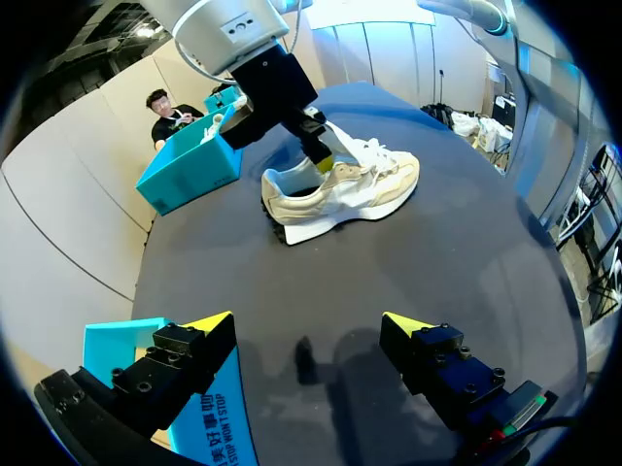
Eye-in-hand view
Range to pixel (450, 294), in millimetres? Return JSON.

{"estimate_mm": 232}

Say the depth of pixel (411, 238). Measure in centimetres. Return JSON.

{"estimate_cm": 29.8}

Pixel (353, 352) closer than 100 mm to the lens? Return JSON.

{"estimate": false}

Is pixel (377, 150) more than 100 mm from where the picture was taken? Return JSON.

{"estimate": true}

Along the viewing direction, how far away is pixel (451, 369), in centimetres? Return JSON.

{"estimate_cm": 4.8}

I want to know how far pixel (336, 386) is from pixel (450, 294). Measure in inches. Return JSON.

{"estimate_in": 7.8}

